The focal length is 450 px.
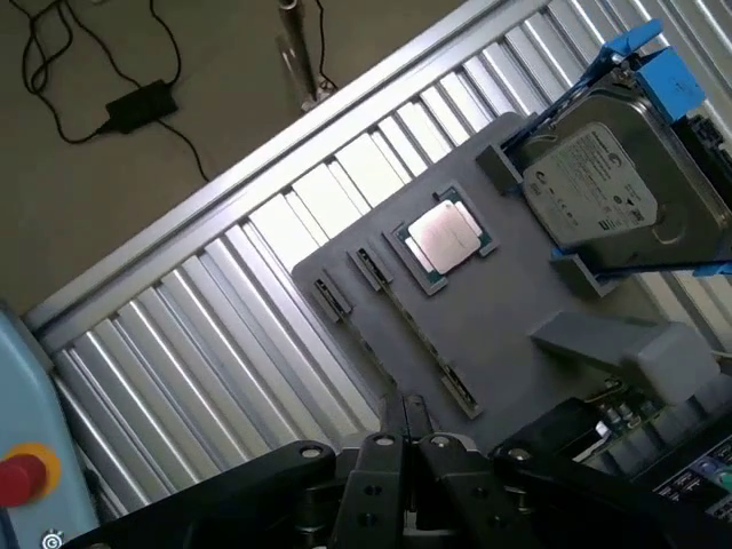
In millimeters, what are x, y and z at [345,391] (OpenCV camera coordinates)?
(-14, 84, 339)

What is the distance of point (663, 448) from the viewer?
1.114ft

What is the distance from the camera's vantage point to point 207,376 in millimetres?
339

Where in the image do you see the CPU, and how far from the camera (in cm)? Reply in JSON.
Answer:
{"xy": [440, 235], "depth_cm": 31.8}

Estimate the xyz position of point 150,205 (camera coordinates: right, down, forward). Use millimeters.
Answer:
(-562, -195, 1174)

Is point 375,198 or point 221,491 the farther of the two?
point 375,198

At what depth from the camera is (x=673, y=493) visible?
30.9 centimetres

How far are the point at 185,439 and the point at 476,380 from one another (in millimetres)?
222

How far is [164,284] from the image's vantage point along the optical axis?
34.3cm

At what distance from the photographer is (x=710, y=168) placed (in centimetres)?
18.5

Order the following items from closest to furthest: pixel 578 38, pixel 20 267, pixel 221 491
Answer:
pixel 221 491, pixel 578 38, pixel 20 267

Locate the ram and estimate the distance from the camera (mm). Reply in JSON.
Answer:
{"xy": [420, 328], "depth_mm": 329}

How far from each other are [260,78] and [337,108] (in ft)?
3.152

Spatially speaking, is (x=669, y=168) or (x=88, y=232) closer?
(x=669, y=168)

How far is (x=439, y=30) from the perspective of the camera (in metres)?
0.341

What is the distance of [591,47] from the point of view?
344 millimetres

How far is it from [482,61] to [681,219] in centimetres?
20.4

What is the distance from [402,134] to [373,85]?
0.142 ft

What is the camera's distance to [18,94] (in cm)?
117.6
